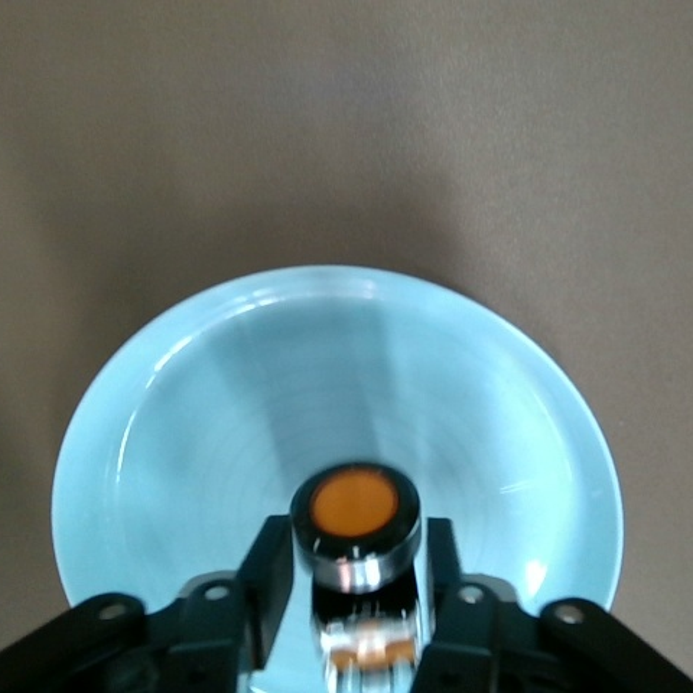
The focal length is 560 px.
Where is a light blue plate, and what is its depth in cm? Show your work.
Location: (282, 374)
Opposite edges: (65, 438), (603, 440)
Size in pixels = √((603 − 65)² + (440 − 438)²) = 538 px
True size ≈ 16.8 cm
Depth = focal length × true size ÷ size in pixels = 560 × 16.8 ÷ 538 = 17.5 cm
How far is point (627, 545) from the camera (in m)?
0.199
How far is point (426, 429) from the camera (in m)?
0.183
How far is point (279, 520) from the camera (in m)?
0.155
